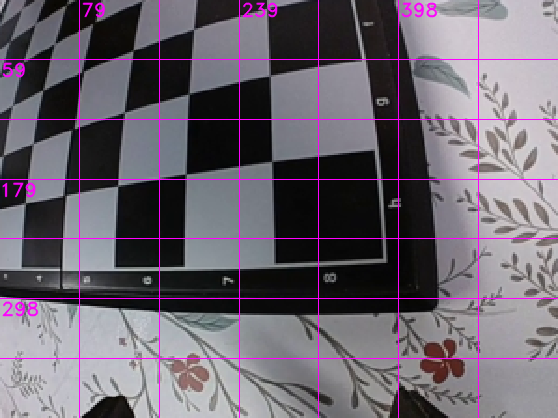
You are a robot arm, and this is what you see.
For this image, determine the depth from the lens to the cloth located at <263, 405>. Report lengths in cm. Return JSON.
{"result_cm": 11.7}
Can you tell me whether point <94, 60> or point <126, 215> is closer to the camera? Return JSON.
{"result": "point <126, 215>"}
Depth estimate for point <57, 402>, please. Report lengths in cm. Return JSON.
{"result_cm": 14.6}
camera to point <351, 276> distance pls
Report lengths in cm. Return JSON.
{"result_cm": 10.2}
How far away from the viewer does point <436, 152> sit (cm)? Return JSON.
{"result_cm": 11.7}
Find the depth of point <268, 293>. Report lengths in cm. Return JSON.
{"result_cm": 10.8}
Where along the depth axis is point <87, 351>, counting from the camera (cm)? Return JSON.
{"result_cm": 14.5}
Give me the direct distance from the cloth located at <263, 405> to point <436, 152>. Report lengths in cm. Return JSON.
{"result_cm": 10.5}
